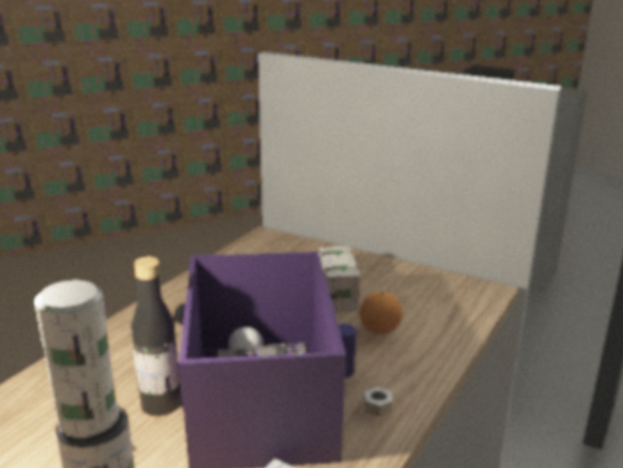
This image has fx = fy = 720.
**Question:** is the point at [228, 278] nearer to camera compared to the point at [144, 341]
**Answer:** No.

**Question:** For this image, determine the depth of the point at [74, 465]. Roughly is fine. Tell me briefly.
**Answer:** I'd estimate 25 in.

**Question:** Report the point-to-point distance between the point at [235, 449] and the point at [74, 465]. Roughly is fine. Tell me briefly.
**Answer:** Roughly 12 in in a straight line.

**Question:** I'm wondering how far the point at [228, 278] is from the point at [317, 364]. Roughly is fine. Tell me briefly.
**Answer:** roughly 12 in

**Question:** Depth of the point at [235, 449] from the viewer? Roughly is fine. Tell me briefly.
**Answer:** 36 in.

**Question:** i need the depth for the point at [204, 323]
Roughly is fine. Tell me briefly.
**Answer:** About 46 in.

**Question:** Distance of the point at [317, 364] from camera < 20 in?
**Answer:** No.

